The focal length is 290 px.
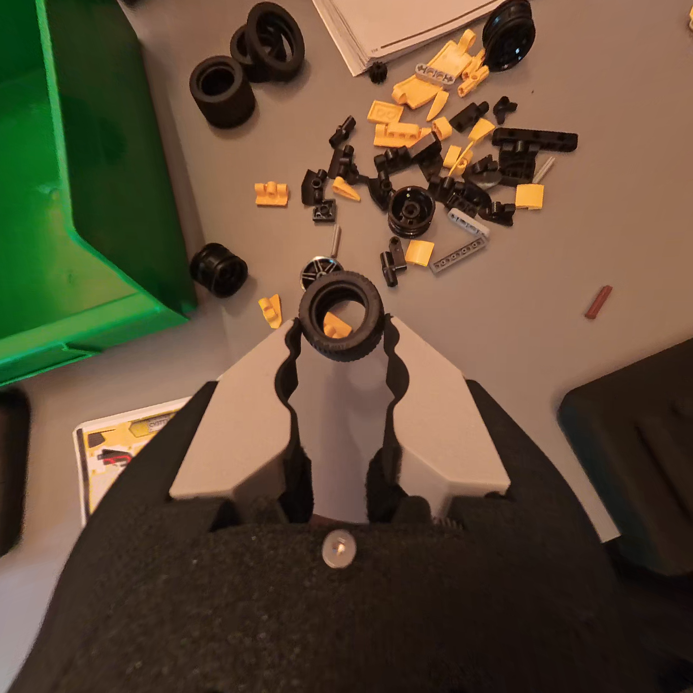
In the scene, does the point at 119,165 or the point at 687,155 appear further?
the point at 687,155

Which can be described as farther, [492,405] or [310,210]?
[310,210]

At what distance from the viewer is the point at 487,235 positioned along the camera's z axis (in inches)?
7.67

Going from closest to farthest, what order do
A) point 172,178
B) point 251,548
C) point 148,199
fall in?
point 251,548 → point 148,199 → point 172,178

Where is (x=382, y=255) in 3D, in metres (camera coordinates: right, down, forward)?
(0.024, -0.062, 0.198)

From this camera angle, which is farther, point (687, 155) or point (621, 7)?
point (621, 7)

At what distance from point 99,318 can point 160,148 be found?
0.514 feet

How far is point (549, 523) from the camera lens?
57 millimetres

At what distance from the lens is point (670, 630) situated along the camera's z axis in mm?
189

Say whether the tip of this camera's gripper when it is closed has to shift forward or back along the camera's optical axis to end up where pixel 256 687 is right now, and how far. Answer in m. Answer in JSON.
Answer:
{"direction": "back", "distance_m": 0.116}

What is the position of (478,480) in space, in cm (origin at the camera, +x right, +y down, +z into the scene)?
(2.9, 3.0, 6.4)

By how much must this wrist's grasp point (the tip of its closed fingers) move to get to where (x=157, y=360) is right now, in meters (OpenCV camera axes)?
(-0.136, 0.024, 0.056)

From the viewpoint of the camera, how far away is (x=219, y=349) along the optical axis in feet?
0.675

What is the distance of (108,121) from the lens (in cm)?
15.9

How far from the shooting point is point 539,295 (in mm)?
190

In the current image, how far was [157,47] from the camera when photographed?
0.834 ft

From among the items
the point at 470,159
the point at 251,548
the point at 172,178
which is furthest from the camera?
the point at 172,178

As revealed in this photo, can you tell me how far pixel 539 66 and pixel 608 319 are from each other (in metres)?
0.195

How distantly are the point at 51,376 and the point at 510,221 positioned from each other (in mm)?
345

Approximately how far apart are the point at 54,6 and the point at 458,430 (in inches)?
10.20

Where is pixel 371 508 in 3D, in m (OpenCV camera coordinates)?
(0.015, 0.100, 0.179)

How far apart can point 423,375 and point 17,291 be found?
31.5 cm

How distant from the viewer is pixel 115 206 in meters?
0.142

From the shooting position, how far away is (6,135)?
252mm

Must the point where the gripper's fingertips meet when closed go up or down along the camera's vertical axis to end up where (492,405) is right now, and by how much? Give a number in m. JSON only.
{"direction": "down", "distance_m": 0.032}

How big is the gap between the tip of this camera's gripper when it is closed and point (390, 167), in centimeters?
13.4

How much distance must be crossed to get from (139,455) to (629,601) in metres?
0.310
